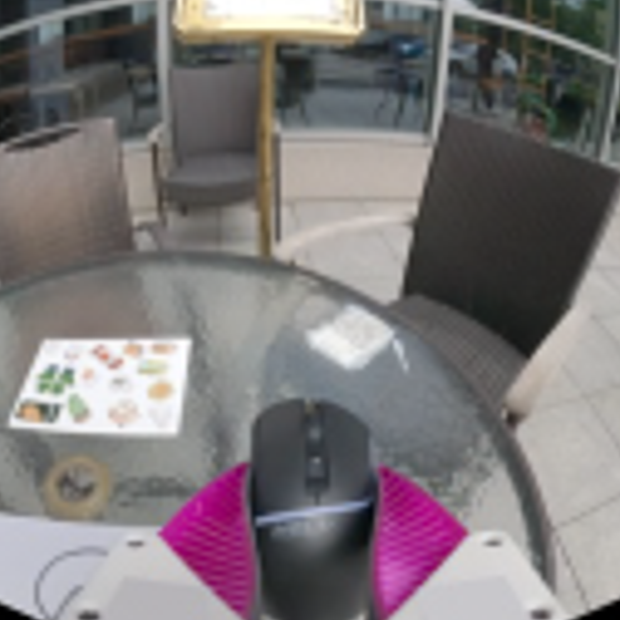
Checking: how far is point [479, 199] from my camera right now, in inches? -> 40.3
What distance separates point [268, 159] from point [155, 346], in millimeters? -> 683
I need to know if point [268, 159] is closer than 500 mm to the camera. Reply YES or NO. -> NO
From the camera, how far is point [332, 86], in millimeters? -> 2669
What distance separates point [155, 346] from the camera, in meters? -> 0.519
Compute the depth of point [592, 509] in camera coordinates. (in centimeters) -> 107.1
